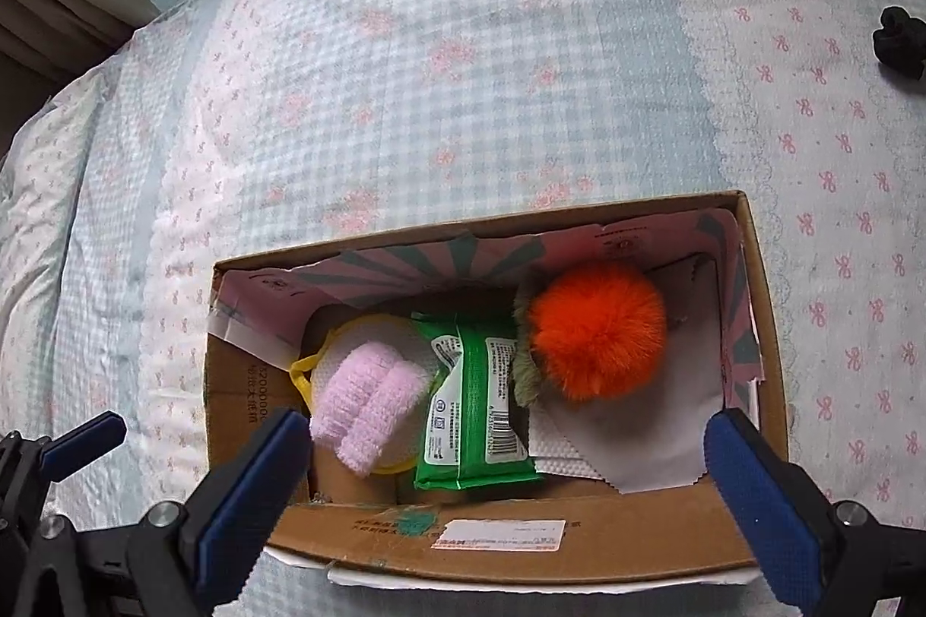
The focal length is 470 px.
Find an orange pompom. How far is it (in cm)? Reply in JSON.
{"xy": [595, 327], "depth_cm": 22.6}
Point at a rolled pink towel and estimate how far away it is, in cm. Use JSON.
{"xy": [367, 396], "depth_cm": 26.3}
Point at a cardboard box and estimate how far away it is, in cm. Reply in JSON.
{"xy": [503, 543], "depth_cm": 21.3}
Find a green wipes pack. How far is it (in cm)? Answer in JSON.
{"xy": [474, 408], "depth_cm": 25.7}
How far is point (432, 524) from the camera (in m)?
0.245
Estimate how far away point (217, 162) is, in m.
0.442
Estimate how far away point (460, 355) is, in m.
0.265
